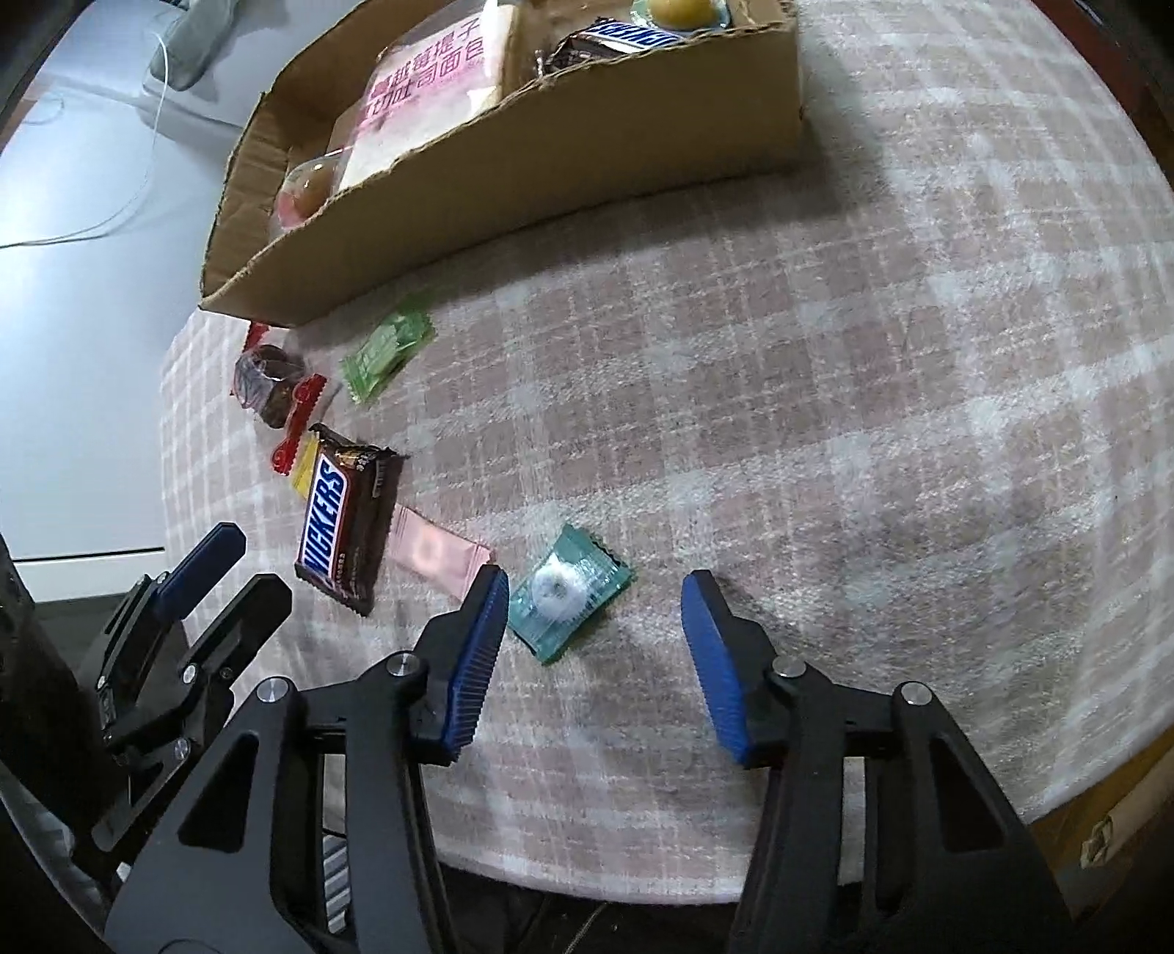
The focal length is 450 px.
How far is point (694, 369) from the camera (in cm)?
12.8
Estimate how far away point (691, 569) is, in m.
0.126
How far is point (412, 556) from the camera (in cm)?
16.1
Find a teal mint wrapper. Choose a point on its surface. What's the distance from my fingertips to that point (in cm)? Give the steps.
Where the fingertips would meet: pixel (592, 589), depth ≈ 12.9 cm
Teal mint wrapper: pixel (573, 591), depth ≈ 13.4 cm
Forward = object depth - fingertip depth = 13.4 - 12.9 = 0.5 cm
Right of the fingertips ≈ -0.6 cm
Down from the fingertips ≈ 0.2 cm
Straight-line distance = √(forward² + right² + down²) = √(0.5² + (-0.6)² + 0.2²) = 0.8 cm
